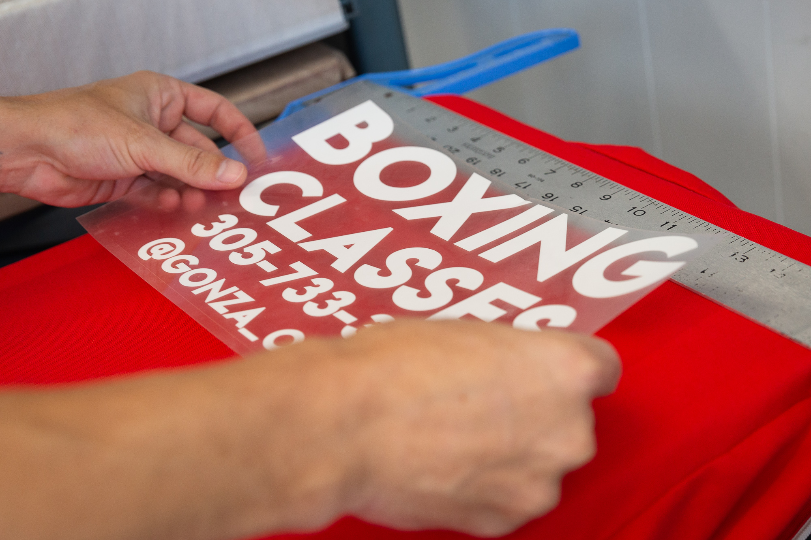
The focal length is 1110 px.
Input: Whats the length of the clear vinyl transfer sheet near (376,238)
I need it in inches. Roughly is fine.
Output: roughly 13 in
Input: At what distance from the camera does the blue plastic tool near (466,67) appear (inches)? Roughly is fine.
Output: roughly 32 in
